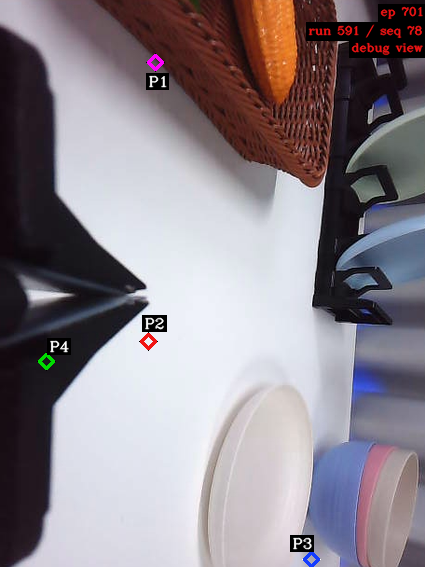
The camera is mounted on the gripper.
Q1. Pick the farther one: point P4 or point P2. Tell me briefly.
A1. Point P2, I'd say.

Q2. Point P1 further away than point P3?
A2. No.

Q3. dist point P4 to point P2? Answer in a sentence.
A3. That's roughly 9.5 inches.

